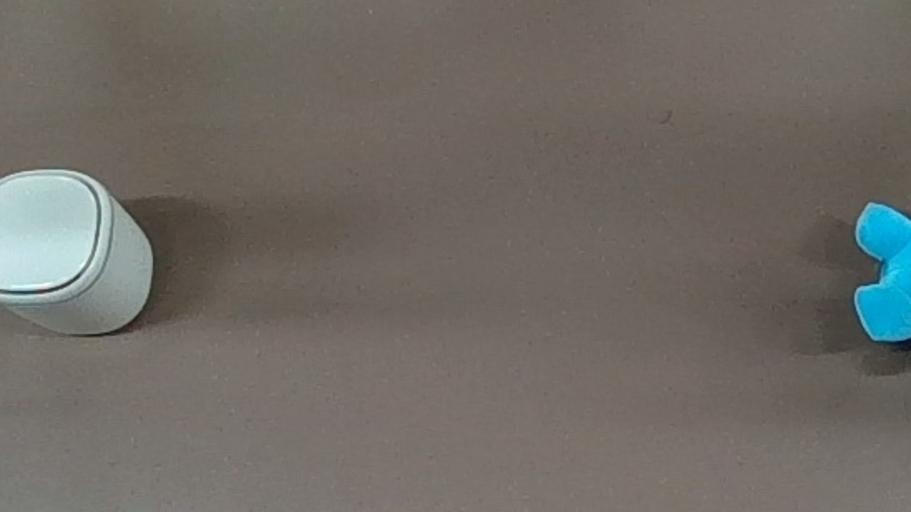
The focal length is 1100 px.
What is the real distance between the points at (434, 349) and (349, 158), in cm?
23.7
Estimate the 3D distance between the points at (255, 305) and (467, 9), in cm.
40.7
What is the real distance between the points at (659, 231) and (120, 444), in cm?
58.4
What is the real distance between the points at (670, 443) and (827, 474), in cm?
15.2
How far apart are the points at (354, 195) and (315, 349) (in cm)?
17.4
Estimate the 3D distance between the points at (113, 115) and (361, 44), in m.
0.283
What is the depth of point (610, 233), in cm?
114.5
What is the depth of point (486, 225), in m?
1.154
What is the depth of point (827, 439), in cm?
106.5
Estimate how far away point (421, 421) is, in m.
1.085
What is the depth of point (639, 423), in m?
1.075
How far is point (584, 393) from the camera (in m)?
1.087
